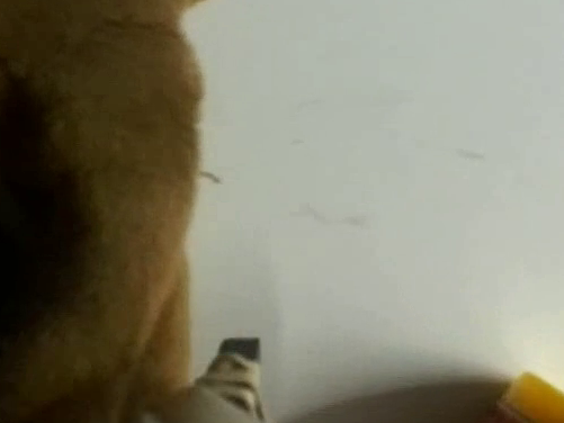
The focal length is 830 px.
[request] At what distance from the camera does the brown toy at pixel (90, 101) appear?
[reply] 13.2cm.
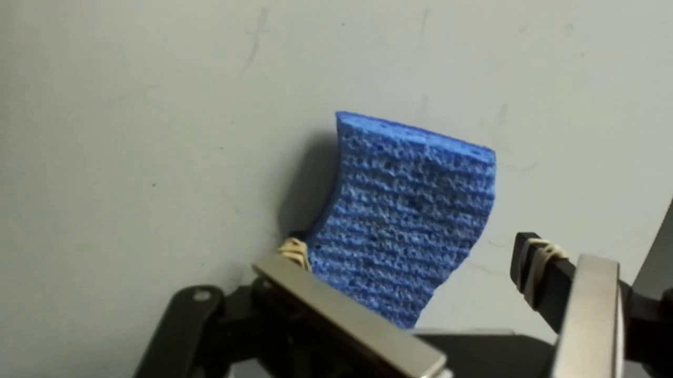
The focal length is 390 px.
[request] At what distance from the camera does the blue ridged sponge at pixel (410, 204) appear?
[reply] 15.1cm.
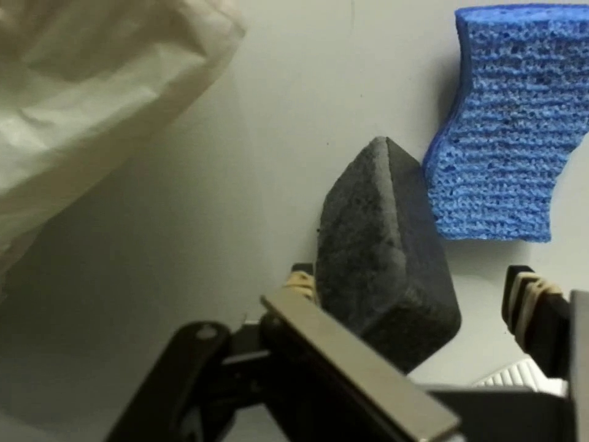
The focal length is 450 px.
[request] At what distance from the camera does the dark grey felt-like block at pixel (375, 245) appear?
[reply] 15.4cm.
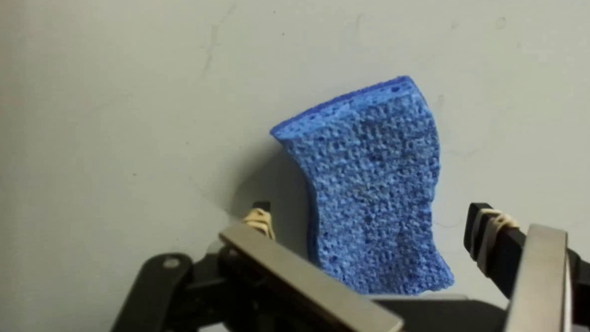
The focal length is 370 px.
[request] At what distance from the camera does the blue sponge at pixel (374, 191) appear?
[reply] 15.6cm.
